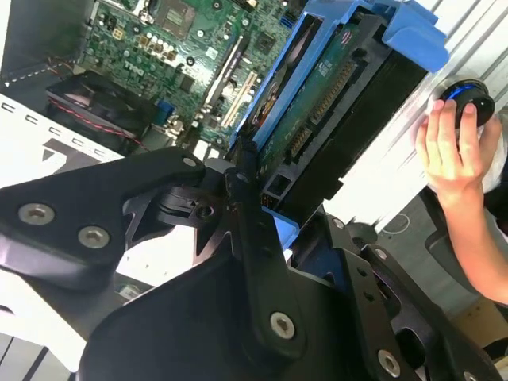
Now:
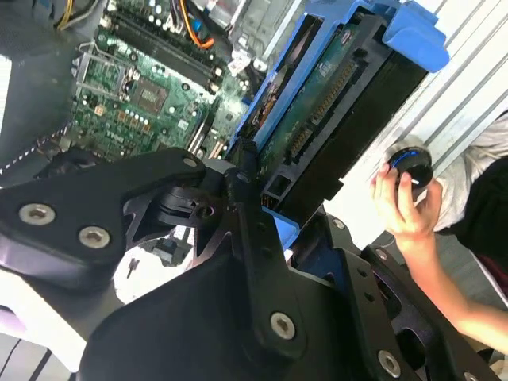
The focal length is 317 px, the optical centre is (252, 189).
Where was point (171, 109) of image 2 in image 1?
[199, 33]
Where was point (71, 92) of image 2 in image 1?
[85, 14]
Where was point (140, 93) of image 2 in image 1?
[164, 13]
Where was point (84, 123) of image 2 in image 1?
[100, 52]
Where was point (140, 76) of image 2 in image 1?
out of view
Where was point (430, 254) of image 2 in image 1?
[477, 210]
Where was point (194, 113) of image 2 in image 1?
[225, 37]
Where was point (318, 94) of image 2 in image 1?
on the gripper
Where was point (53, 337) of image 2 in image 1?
on the gripper
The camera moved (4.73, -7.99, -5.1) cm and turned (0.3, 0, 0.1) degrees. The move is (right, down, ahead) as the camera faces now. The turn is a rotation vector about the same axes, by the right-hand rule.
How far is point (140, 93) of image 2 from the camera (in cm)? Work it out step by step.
In image 1: (164, 13)
Lens distortion: small
Corrected for the turn = (164, 13) rotated by (-0.3, 0, -0.1) degrees = (164, 15)
Parallax in y = 15 − 93 = -78 px
Pixels from centre = 15 − 189 = -174 px
Depth = (focal length × move down − pixels from centre × move ahead) ÷ parallax = (317 × (-7.99) − (-174) × (-5.1)) ÷ (-78) = (-2532.83 − 887.4) ÷ (-78) = -3420.23 ÷ (-78) = 43.8 cm
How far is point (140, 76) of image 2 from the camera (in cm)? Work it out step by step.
In image 1: out of view, so can't triangulate
Depth by eye ≈ 41.9 cm
